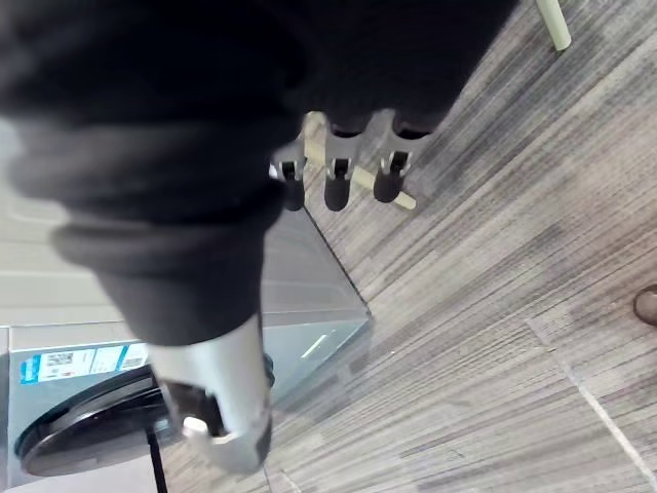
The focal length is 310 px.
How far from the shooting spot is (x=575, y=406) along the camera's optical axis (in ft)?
1.646

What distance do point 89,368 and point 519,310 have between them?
665 millimetres

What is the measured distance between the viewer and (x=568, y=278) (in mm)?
516

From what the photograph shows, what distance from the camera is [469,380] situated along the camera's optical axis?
2.014 ft

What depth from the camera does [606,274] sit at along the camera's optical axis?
1.580ft

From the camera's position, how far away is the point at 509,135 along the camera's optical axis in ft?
1.907

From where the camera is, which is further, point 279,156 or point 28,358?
point 28,358

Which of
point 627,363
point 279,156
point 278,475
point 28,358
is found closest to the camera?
point 279,156

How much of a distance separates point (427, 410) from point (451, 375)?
9.9 cm

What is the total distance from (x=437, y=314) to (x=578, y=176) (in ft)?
1.142

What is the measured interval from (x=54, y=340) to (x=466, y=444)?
2.308 feet

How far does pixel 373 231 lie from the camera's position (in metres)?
0.791

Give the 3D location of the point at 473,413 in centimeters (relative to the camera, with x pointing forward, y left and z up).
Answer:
(60.5, -30.2, -30.4)

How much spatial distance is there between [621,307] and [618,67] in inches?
14.82

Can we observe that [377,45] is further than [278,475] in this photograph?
No

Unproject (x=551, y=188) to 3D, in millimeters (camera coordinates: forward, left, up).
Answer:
(534, -402, 121)

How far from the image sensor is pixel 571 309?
1.677 feet

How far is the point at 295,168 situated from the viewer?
139mm

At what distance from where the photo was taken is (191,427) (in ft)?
0.211

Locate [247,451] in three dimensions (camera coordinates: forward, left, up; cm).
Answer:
(7.4, 1.7, -4.6)

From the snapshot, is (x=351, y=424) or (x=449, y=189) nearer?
(x=449, y=189)

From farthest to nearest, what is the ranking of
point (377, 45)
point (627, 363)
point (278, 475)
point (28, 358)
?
point (278, 475)
point (627, 363)
point (28, 358)
point (377, 45)

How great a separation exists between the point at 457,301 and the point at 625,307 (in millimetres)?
253
